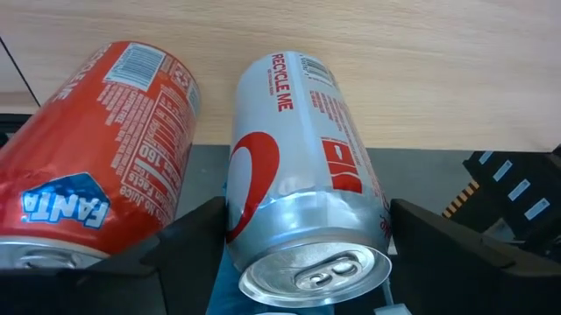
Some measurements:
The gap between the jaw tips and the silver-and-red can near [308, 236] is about 2.4 centimeters.
